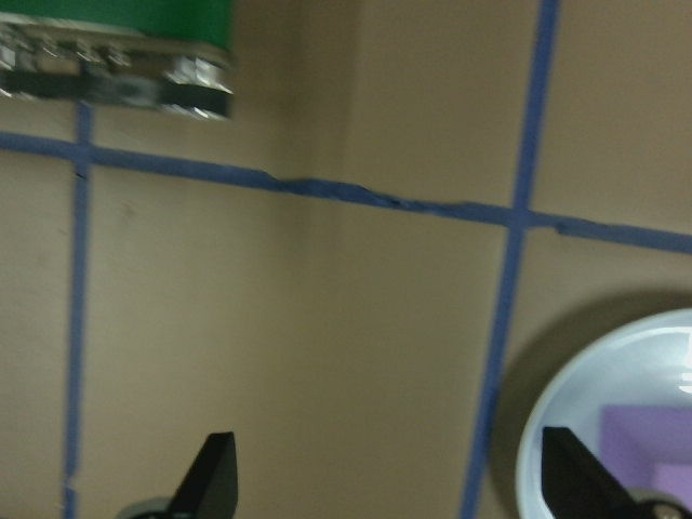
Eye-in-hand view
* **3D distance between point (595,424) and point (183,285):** 10.3 inches.
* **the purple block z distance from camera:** 11.6 inches.
